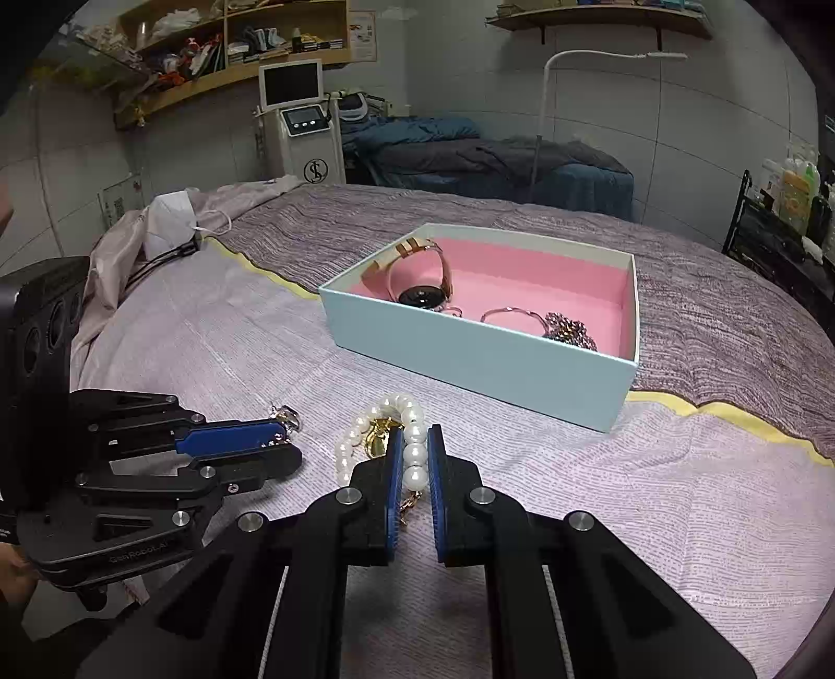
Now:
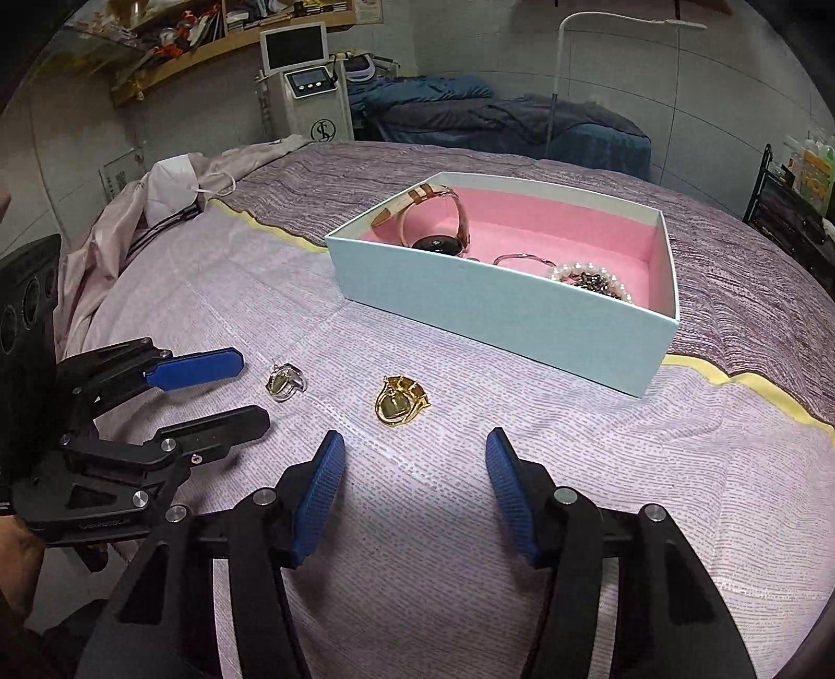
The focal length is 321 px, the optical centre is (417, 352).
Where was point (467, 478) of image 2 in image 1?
hidden
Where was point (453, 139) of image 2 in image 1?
[441, 181]
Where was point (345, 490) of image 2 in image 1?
hidden
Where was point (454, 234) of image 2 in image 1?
[438, 284]
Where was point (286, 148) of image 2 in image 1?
[281, 188]
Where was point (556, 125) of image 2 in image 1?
[540, 167]
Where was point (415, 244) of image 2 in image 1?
[402, 295]
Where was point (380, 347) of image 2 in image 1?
[369, 392]
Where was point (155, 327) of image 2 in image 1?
[154, 363]
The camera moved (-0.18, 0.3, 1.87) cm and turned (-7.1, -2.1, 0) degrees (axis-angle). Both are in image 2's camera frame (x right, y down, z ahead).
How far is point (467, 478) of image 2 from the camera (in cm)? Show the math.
Same point in image 1: hidden, so can't triangulate
Depth ~ 11.8 cm
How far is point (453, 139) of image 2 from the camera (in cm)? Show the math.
Same point in image 1: (441, 181)
Lens distortion: too large to triangulate
Depth ~ 101.8 cm
